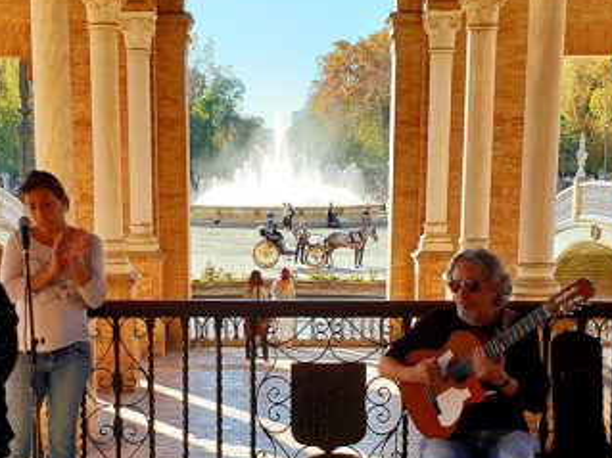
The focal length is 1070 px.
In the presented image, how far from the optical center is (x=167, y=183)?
59.4 ft

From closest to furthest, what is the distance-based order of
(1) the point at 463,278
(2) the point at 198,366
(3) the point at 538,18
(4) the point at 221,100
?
(1) the point at 463,278 < (3) the point at 538,18 < (2) the point at 198,366 < (4) the point at 221,100

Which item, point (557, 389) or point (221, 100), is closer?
point (557, 389)

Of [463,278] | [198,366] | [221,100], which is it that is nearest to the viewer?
[463,278]

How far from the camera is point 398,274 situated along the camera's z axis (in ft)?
59.3

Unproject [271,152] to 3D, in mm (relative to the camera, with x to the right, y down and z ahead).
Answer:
(-2340, -5026, 72269)

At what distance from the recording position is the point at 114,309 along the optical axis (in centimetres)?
540

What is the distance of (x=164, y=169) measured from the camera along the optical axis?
59.3 feet

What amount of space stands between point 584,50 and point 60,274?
1419 centimetres

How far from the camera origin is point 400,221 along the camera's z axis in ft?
59.5

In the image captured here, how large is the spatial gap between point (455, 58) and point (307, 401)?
43.2 feet

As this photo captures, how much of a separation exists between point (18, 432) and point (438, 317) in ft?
6.77

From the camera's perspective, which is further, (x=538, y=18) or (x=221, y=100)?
(x=221, y=100)

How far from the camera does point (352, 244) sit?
31524 mm

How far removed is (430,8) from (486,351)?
12.7m

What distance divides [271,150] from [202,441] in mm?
61428

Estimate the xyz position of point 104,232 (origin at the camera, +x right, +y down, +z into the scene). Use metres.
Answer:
(-2.63, 0.06, 13.94)

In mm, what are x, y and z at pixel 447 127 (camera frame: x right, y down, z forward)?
(2151, -1519, 16624)

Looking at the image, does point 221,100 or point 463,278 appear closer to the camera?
point 463,278

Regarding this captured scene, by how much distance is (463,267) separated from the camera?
4740 mm

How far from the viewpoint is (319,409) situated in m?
5.07

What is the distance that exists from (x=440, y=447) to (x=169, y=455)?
6.03 meters

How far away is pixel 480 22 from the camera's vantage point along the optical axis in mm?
13803
